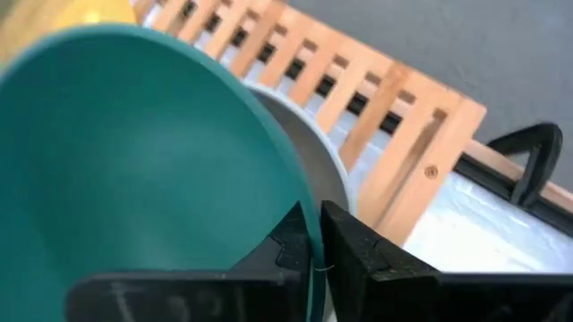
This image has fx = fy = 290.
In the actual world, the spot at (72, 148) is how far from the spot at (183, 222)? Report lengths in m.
0.062 m
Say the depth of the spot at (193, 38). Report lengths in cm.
23.5 cm
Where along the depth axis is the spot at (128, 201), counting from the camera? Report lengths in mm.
147 mm
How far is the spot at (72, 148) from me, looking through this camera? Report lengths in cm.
13.4 cm
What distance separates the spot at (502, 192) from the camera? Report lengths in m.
0.331 m
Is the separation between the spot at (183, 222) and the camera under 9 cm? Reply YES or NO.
NO
